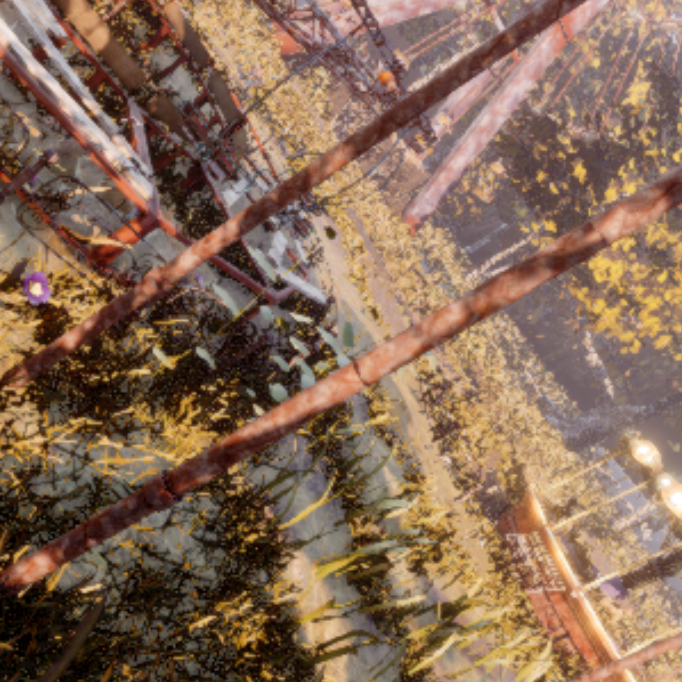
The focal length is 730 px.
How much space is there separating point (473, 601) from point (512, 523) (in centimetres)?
1096

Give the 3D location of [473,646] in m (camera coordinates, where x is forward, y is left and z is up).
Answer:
(13.80, -2.42, -5.71)

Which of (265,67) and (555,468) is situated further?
(555,468)

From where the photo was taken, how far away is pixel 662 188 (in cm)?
343

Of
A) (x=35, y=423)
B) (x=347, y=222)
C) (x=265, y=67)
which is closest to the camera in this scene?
(x=35, y=423)

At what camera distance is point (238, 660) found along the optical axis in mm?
6595

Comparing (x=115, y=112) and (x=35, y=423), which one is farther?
(x=115, y=112)

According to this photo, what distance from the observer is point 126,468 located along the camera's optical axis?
695 cm

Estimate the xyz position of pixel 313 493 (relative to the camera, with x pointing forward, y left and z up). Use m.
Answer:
(10.87, 0.45, -2.28)

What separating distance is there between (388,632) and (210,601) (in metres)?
4.39

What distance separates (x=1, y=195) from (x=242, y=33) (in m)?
27.3

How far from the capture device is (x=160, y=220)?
8730 millimetres

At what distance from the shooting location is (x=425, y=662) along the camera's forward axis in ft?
33.4

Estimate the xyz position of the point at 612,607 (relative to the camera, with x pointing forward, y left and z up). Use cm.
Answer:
(2095, -751, -748)

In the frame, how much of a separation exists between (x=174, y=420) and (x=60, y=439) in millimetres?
1755

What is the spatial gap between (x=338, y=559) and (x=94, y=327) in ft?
16.5

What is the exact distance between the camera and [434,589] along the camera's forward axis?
13.9m

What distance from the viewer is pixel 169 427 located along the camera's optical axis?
26.8 ft

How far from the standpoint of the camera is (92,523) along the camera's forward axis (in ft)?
13.6

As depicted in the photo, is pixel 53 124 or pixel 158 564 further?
pixel 53 124

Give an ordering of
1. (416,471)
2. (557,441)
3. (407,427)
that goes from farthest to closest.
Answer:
(557,441) → (407,427) → (416,471)

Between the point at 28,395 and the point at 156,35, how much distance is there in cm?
1188

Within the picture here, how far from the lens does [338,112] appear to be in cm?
4861
